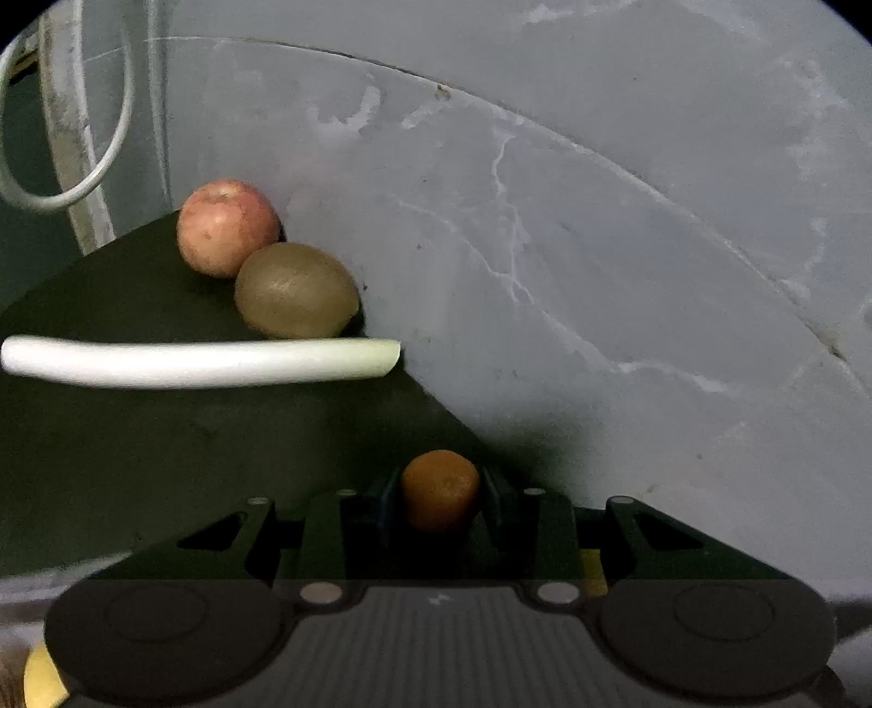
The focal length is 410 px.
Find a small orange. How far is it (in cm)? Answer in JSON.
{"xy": [441, 487], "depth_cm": 13.5}
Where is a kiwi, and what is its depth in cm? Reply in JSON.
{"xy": [296, 290], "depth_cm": 17.9}
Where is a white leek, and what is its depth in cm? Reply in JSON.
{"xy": [196, 362], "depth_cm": 16.4}
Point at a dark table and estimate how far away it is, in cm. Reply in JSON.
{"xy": [136, 446], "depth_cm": 15.3}
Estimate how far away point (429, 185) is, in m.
0.143
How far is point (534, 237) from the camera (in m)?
0.126
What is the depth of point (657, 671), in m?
0.037
